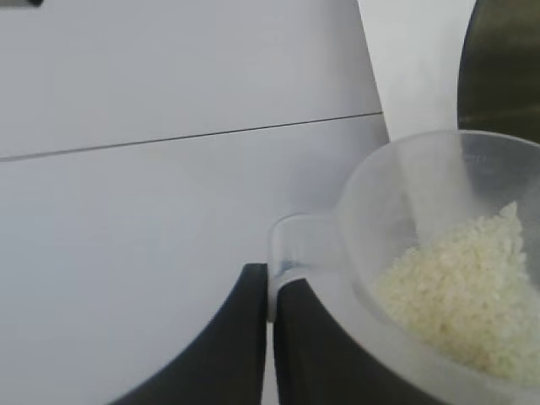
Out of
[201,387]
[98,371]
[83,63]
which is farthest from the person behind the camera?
[83,63]

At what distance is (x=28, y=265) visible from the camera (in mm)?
412

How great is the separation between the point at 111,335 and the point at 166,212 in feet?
0.418

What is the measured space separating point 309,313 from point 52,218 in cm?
40.4

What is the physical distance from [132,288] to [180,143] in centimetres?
15.9

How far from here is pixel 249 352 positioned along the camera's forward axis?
7.7 cm

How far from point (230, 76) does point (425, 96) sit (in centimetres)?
22.3

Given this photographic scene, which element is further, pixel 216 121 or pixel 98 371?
pixel 216 121

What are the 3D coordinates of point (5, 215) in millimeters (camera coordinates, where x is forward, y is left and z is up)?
(420, 258, -23)

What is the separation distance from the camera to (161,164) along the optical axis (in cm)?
46.5

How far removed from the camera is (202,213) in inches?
18.21

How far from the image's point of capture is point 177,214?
0.455 m

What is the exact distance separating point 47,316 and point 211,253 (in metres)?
0.159

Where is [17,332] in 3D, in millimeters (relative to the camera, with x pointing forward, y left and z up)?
(395, 232, -126)

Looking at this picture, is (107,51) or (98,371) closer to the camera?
(98,371)

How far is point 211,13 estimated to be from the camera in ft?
1.701

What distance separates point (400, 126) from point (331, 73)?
133mm

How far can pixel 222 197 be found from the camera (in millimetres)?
473

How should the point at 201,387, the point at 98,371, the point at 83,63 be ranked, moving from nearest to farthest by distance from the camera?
the point at 201,387 < the point at 98,371 < the point at 83,63

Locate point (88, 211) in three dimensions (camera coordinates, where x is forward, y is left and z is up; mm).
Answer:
(436, 186, -20)

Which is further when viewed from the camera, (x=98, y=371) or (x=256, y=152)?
(x=256, y=152)

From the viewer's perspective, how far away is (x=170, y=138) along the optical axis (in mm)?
479

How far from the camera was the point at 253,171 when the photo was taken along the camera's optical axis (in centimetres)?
49.0
